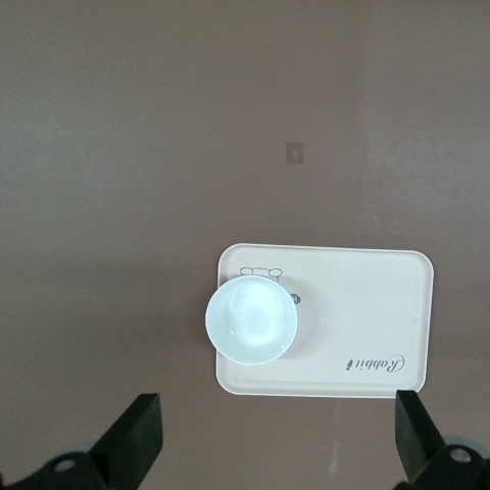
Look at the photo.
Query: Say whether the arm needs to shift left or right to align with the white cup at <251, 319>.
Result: Hmm, left.
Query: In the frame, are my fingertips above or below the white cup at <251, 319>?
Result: The fingertips appear below the white cup at <251, 319> in the frame.
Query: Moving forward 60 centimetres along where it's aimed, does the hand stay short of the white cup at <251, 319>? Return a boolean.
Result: False
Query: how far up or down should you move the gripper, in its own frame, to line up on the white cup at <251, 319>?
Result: It's 6.9 centimetres down in the gripper's frame.
